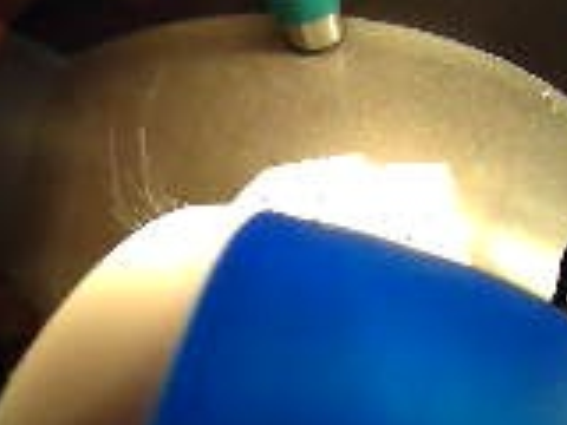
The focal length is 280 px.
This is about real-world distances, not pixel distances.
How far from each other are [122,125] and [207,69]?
0.16 m

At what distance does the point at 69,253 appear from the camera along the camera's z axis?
392mm

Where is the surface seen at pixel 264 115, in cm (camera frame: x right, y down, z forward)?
(-2.1, -11.5, 32.2)

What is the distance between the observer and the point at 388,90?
0.29m

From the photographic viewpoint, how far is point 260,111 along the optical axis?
1.064 feet

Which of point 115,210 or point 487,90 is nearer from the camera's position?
point 487,90

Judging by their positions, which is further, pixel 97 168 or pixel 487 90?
pixel 97 168

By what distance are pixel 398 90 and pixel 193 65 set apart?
0.881 feet

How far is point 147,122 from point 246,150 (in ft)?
0.56

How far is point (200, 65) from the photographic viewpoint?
36.1cm

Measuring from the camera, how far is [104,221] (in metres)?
0.37

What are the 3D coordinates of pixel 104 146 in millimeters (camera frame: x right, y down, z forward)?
(-281, -119, 394)

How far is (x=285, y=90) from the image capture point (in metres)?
0.32

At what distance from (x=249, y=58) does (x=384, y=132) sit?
194 mm

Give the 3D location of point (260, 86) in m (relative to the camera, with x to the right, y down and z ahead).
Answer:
(-0.026, -0.155, 0.330)

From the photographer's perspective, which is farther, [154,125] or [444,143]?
[154,125]

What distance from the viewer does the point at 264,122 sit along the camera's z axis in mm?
321

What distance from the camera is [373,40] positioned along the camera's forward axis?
0.30 m

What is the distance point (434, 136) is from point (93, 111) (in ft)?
1.68

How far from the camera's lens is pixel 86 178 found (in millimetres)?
399

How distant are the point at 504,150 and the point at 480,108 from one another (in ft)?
0.17
